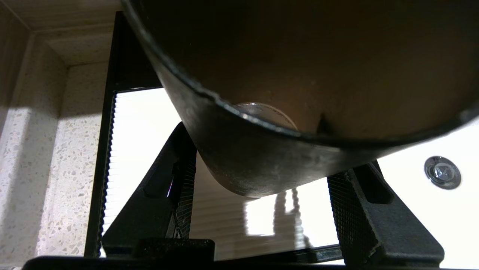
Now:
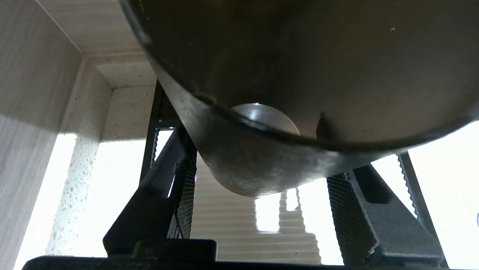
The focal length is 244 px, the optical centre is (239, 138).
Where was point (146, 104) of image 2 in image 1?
[105, 79]
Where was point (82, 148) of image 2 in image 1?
[38, 123]
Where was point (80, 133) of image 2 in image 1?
[34, 108]
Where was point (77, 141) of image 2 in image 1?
[32, 115]
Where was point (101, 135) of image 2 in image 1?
[59, 112]
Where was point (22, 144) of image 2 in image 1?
out of view
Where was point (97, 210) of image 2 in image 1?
[60, 185]
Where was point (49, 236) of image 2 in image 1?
[8, 208]
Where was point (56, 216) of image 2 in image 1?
[14, 189]
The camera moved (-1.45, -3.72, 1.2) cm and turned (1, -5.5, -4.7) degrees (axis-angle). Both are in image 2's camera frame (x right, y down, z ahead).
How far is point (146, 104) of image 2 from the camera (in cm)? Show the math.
Match in image 1: (105, 79)
Lens distortion: small
Without the rotation = (105, 79) rotated by (-1, 5.5, 4.7) degrees = (139, 77)
Parallax in y = 77 - 104 = -27 px
Pixels from centre = 77 - 138 = -61 px
Depth = (focal length * move down - pixels from centre * move ahead) / parallax = (244 * (-3.72) - (-61) * 1.2) / (-27) = (-907.68 - (-73.2)) / (-27) = -834.48 / (-27) = 30.9 cm
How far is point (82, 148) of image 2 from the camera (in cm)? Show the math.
Match in image 1: (38, 123)
Lens distortion: small
Without the rotation = (38, 123) rotated by (-1, 5.5, 4.7) degrees = (76, 114)
Parallax in y = 114 - 148 = -34 px
Pixels from centre = 114 - 138 = -24 px
Depth = (focal length * move down - pixels from centre * move ahead) / parallax = (244 * (-3.72) - (-24) * 1.2) / (-34) = (-907.68 - (-28.8)) / (-34) = -878.88 / (-34) = 25.8 cm
